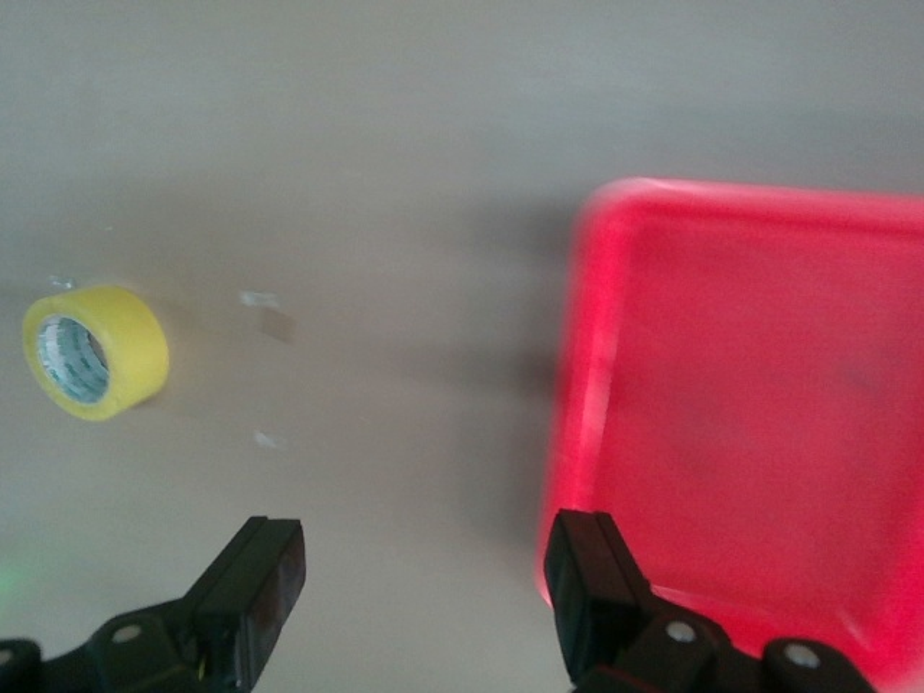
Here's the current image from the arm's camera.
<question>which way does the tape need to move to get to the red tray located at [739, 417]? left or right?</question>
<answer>Right.</answer>
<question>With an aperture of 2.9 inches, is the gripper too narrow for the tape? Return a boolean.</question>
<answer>True</answer>
